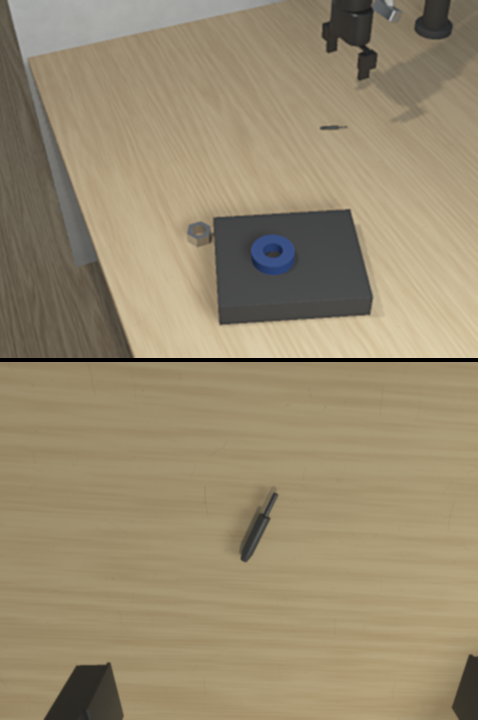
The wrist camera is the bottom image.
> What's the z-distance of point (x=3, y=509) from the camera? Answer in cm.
About 24.6 centimeters.
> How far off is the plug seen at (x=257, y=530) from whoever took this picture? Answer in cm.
Maybe 23.9 centimeters.
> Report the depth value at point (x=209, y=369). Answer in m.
Point (x=209, y=369) sits about 0.205 meters away.
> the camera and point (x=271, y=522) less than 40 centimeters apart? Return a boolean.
true
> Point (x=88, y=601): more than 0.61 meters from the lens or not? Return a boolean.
false
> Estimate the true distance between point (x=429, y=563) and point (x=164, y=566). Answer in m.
It comes to 0.199 meters.
